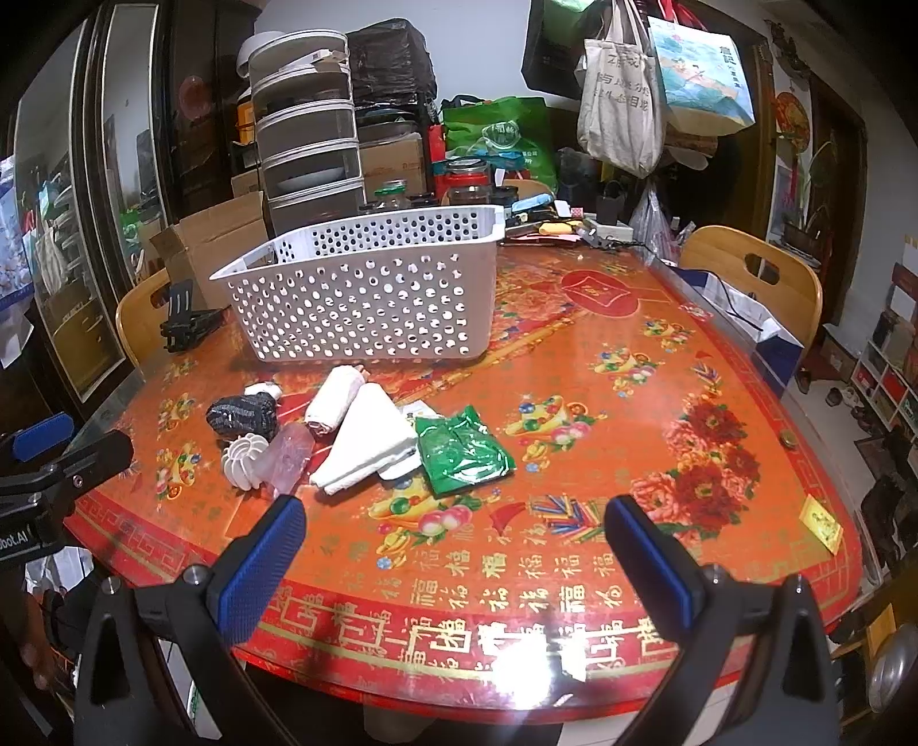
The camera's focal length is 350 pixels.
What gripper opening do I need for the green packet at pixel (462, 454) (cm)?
5.4
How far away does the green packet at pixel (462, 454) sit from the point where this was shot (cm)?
23.3
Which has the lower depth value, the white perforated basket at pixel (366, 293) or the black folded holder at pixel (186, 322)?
white perforated basket
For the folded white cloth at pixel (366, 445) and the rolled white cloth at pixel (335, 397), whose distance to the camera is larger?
rolled white cloth
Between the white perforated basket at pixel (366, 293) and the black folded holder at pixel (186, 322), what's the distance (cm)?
38.5
